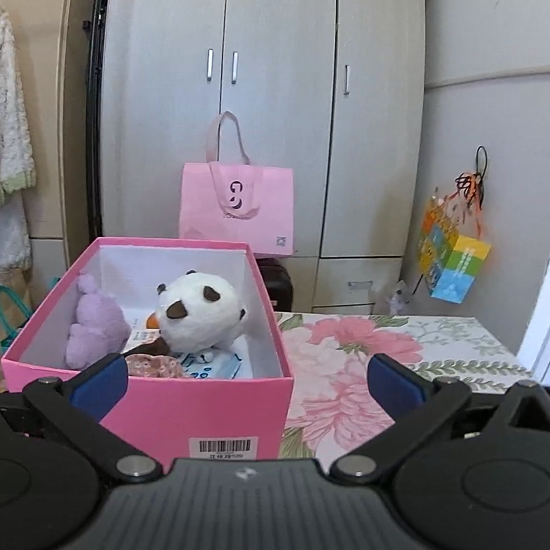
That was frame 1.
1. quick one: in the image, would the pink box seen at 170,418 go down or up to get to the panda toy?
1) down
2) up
2
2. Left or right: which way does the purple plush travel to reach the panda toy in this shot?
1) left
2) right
2
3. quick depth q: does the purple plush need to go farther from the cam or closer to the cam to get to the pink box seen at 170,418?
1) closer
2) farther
1
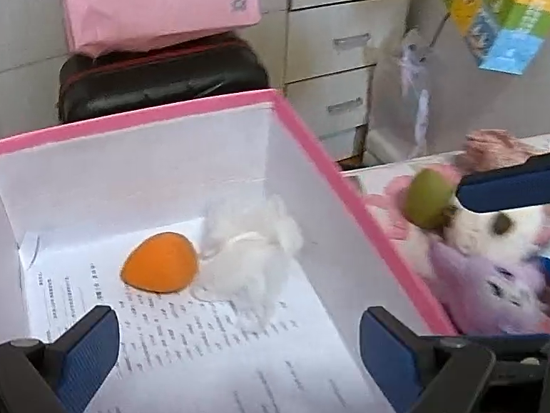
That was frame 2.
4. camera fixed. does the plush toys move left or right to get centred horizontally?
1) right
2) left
2
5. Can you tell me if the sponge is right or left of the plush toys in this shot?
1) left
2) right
1
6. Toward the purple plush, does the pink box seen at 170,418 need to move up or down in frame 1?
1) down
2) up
2
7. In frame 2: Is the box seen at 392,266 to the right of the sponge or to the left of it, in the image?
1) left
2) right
2
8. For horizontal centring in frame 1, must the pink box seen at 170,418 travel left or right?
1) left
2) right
2
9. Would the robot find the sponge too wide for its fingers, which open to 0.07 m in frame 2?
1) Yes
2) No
2
